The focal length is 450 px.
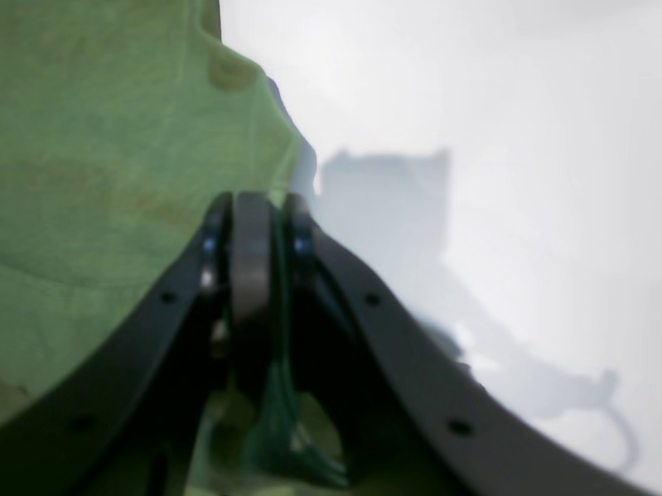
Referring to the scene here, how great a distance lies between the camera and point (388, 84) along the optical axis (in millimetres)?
153

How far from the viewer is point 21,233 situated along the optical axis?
5.74 inches

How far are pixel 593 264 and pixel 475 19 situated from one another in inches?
3.51

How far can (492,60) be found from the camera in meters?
0.151

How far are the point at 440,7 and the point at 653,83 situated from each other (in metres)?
0.068

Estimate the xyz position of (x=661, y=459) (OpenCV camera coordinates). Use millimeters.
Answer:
(121, 79, 181)

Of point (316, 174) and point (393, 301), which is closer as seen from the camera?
point (393, 301)

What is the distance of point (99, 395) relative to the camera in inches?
2.26

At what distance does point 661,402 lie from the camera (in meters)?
0.176

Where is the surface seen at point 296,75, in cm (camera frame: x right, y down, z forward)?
(-1.2, -5.7, 15.1)

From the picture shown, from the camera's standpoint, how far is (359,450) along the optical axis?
7.9 cm

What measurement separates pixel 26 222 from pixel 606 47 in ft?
0.637

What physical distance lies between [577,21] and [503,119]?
0.108 ft

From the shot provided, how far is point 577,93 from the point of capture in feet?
0.502

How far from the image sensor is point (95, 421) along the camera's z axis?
53 millimetres

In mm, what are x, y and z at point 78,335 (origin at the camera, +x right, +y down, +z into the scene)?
(-89, 31, 149)

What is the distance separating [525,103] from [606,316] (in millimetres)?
78

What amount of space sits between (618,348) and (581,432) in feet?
0.116

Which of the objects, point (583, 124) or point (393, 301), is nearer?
point (393, 301)

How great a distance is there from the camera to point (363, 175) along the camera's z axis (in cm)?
16.0
